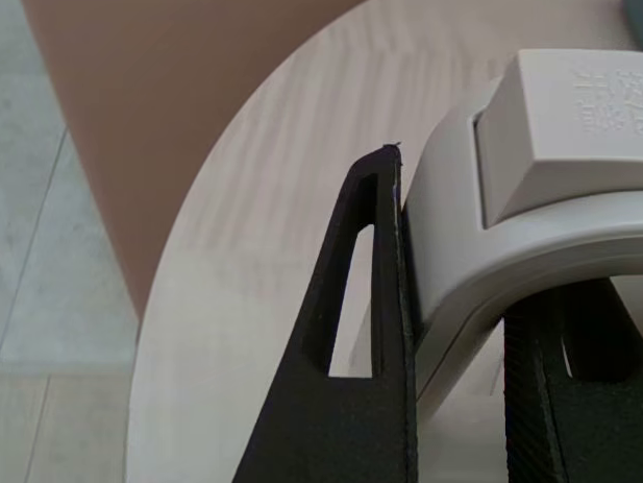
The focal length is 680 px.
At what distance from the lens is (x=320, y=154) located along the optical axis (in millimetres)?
326

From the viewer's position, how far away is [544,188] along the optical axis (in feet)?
0.258

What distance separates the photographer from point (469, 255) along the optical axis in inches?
3.41

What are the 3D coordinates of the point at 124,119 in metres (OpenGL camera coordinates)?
(-0.175, 0.110, -0.623)

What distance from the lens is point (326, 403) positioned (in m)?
0.083

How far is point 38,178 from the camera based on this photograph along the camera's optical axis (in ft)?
4.142

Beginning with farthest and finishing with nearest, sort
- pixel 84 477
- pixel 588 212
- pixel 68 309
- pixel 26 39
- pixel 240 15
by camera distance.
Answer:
pixel 26 39, pixel 68 309, pixel 84 477, pixel 240 15, pixel 588 212

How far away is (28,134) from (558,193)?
138.0cm

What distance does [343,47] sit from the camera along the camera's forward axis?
369 mm

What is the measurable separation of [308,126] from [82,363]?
859 mm

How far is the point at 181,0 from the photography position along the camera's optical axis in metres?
0.513

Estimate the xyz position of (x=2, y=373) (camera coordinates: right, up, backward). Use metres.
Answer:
(-0.468, -0.195, -1.064)

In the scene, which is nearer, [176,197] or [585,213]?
[585,213]

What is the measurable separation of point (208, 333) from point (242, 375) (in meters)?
0.022

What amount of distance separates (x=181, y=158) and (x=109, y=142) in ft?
0.217

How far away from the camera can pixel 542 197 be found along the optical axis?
0.080m

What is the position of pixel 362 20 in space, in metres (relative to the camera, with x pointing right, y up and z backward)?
(0.024, 0.127, -0.384)

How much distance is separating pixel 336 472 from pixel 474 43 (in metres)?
0.345

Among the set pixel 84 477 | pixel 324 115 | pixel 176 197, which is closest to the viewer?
pixel 324 115

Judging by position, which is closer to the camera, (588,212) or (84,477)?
(588,212)

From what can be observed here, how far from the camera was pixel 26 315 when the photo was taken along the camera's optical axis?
1118 millimetres

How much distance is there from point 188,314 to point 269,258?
41mm

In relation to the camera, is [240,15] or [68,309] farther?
[68,309]
